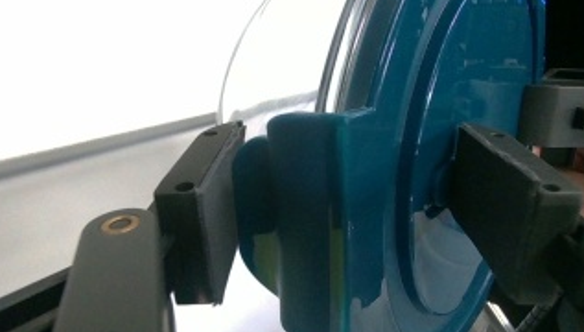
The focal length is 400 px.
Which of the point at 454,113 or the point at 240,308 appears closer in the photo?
the point at 454,113

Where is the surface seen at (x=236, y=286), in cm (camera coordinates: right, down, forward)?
(-4.8, 10.8, 36.3)

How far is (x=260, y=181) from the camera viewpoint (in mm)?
97

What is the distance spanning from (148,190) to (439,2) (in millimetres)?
296

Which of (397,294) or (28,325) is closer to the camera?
(28,325)

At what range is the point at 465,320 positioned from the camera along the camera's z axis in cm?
15.8

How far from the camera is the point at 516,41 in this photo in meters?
0.15

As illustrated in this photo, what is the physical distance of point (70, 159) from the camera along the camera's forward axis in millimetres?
318

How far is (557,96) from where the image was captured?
0.490 feet

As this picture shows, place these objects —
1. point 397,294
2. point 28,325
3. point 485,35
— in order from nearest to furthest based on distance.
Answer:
point 28,325 < point 397,294 < point 485,35

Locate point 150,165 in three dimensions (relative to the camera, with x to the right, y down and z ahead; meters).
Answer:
(-0.121, -0.001, 0.354)

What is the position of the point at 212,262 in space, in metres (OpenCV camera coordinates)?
(-0.016, 0.020, 0.082)

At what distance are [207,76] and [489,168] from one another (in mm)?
387

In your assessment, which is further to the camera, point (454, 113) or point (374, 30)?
point (454, 113)

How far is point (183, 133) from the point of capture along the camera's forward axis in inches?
15.25

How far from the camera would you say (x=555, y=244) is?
7.5cm

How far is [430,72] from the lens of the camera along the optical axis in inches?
3.70

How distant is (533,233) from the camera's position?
0.08 m

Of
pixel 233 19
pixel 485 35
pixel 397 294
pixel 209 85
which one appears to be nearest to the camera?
pixel 397 294

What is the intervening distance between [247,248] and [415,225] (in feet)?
0.14

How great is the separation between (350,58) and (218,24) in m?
0.44

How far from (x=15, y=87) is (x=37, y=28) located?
2.57 inches

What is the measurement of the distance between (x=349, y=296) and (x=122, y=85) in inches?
13.65
